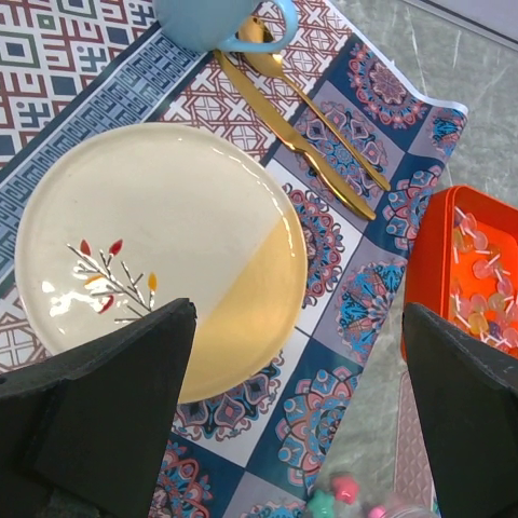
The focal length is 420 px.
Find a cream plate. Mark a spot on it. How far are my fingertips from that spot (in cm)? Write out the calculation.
Where the fingertips would meet: pixel (297, 312), depth: about 14.9 cm
Cream plate: pixel (154, 215), depth: about 31.3 cm
Ahead = object depth - fingertip depth = 31.3 - 14.9 = 16.4 cm
Right of the fingertips: about -11.3 cm
Down from the fingertips: about -5.2 cm
Straight-line distance = sqrt(ahead^2 + right^2 + down^2) = sqrt(16.4^2 + (-11.3)^2 + (-5.2)^2) = 20.6 cm
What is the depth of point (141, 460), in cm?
10.6
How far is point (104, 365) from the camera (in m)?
0.087
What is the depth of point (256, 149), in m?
0.371
